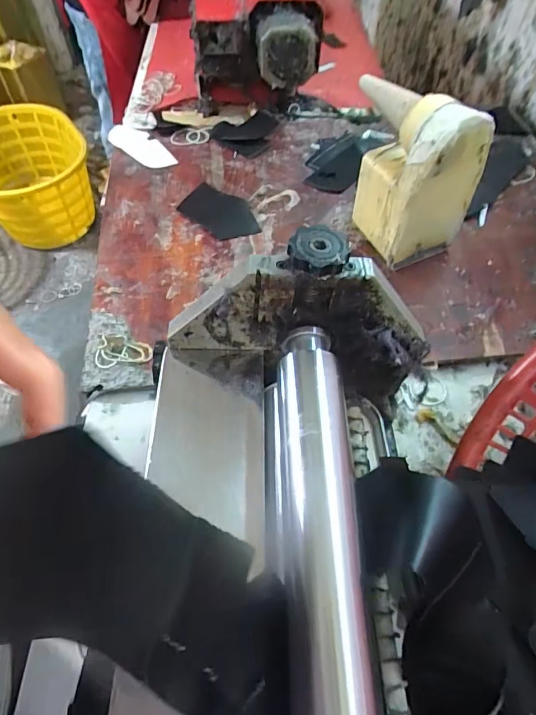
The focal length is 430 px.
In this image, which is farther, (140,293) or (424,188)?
(140,293)

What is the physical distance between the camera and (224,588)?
9.25 inches

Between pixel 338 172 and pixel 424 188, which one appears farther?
pixel 338 172

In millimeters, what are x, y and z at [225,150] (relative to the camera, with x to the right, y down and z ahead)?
(-78, -383, 794)

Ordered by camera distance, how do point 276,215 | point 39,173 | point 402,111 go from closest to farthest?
point 402,111
point 276,215
point 39,173

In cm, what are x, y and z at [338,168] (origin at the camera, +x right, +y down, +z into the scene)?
(12.2, -32.7, 74.4)

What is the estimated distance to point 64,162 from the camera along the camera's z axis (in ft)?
7.069

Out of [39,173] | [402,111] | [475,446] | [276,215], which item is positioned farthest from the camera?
[39,173]

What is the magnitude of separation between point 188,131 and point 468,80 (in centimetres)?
85.4

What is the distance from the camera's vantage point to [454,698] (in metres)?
0.285

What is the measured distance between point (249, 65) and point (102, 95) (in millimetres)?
876

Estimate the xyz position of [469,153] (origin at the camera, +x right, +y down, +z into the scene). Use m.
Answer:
(0.244, -0.248, 0.521)

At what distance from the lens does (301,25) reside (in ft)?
2.395

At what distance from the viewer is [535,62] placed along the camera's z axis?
0.868m

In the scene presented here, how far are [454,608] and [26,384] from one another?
311mm

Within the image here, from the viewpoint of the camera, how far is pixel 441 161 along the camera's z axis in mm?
517

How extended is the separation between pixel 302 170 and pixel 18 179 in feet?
6.752

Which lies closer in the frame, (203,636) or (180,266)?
(203,636)

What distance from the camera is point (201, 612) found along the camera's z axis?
0.224m

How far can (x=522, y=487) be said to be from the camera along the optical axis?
0.403m

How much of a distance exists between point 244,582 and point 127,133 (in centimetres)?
83.8

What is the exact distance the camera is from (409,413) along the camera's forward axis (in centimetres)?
53.4

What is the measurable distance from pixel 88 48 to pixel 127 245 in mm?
1056
